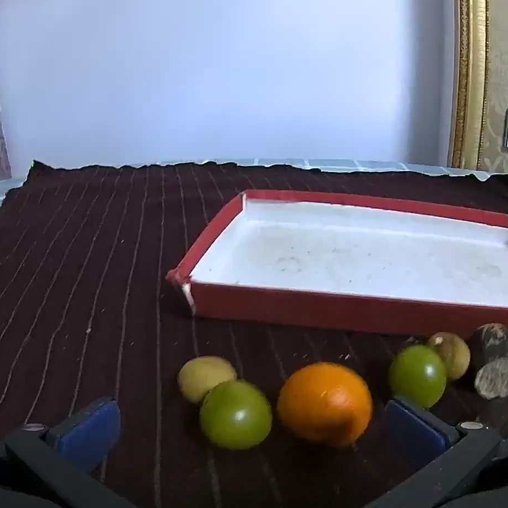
To end up at the small orange located at column 326, row 403, should the dark striped cloth located at column 50, row 309 be nudged left or right?
=> right
i need to know: does the green tomato located at column 234, row 413 go farther from the camera or closer to the camera when it's moved to the dark striped cloth located at column 50, row 309?
=> farther
The green tomato located at column 234, row 413 is fixed in place; which horizontal direction should the small orange located at column 326, row 403 be shifted to reach it?
=> left
Is the dark striped cloth located at column 50, row 309 at a larger or smaller distance from the camera than the small orange located at column 326, row 403? Say farther or closer.
=> farther
Is the measured width of the green tomato located at column 234, row 413 above 2.2cm?
=> Yes.
Quick one: the small orange located at column 326, row 403 wider than 8cm?
=> No.
Toward the dark striped cloth located at column 50, row 309, does the green tomato located at column 234, row 413 need to move up or down in the image?
=> up
If the dark striped cloth located at column 50, row 309 were slid to the small orange located at column 326, row 403, which way would it move in the image, down or up?
=> down
